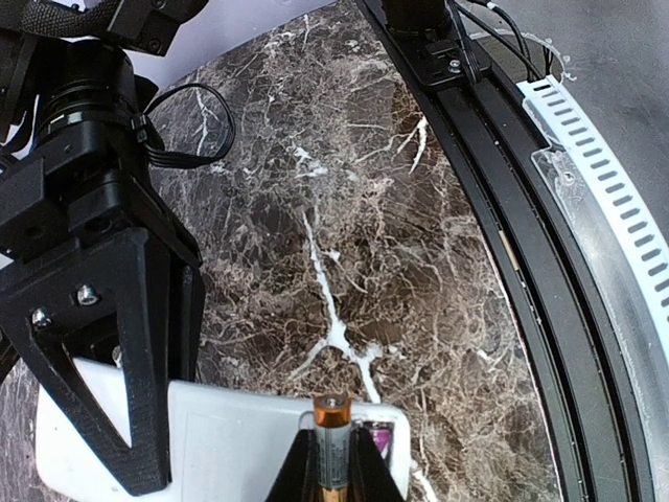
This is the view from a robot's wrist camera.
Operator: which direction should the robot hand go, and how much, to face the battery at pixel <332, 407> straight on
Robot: Left 1 millimetre; up 15 millimetres.
